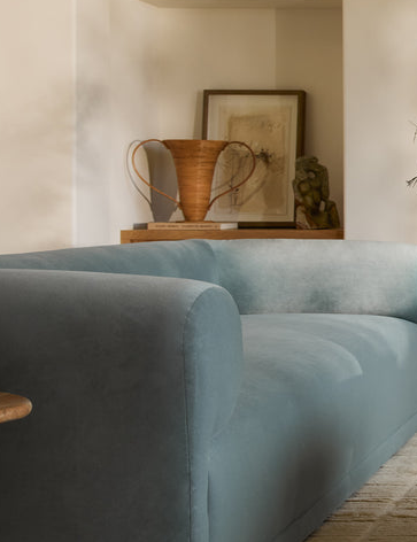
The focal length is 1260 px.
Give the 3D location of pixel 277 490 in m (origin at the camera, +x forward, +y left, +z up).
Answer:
(2.47, -0.14, -0.43)

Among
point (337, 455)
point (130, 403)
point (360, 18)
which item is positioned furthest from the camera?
point (360, 18)

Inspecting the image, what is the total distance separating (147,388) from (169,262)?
1.40m

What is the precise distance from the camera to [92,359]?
2054mm

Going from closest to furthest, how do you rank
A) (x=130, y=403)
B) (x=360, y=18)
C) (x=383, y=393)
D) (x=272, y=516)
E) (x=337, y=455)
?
(x=130, y=403) < (x=272, y=516) < (x=337, y=455) < (x=383, y=393) < (x=360, y=18)

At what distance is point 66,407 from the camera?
81.3 inches

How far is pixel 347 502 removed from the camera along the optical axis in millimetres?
3194

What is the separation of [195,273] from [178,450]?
1.66 m

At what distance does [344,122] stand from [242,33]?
2.61 feet

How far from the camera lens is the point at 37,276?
214 centimetres

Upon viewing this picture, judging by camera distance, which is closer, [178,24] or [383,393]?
[383,393]

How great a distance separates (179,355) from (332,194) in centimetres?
430

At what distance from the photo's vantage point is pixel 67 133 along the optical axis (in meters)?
5.29

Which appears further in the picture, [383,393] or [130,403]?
[383,393]

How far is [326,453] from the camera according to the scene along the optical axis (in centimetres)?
284

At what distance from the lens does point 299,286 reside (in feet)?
13.5

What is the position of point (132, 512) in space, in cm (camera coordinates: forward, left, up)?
(205, 12, -39)

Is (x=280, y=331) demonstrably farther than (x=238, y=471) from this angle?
Yes

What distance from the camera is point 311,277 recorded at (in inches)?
161

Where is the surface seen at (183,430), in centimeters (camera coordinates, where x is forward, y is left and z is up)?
(205, 4, -26)

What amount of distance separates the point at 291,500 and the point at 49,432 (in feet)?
2.29

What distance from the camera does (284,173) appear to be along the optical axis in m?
6.25

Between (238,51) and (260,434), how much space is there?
13.9 ft
